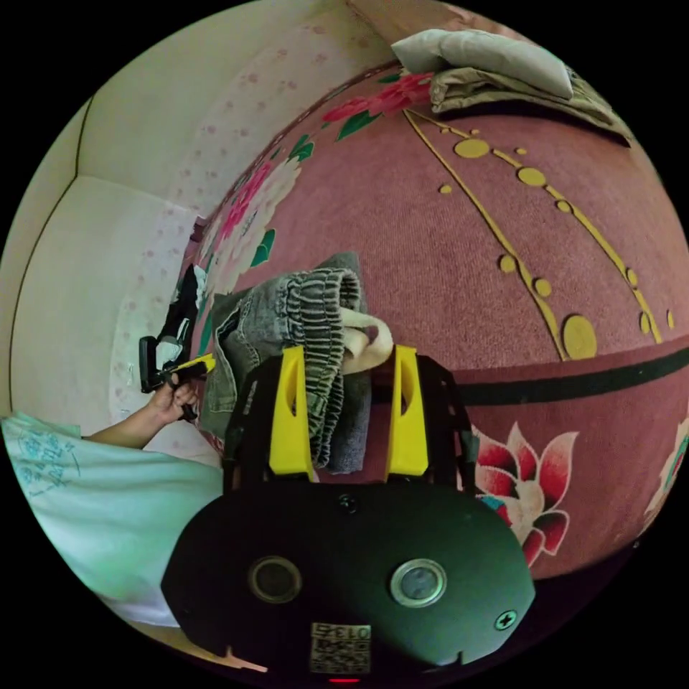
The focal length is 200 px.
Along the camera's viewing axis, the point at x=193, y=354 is 0.848 m out.
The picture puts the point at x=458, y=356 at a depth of 0.179 m.
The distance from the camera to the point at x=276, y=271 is 0.424 m.
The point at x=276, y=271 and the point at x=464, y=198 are 0.391 m apart.
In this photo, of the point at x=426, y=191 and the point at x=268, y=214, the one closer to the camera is the point at x=426, y=191.
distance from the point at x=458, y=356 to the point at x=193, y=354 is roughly 1.106 m
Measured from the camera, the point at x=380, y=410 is 0.214 m away.
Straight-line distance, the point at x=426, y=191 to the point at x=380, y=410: 0.305 m.
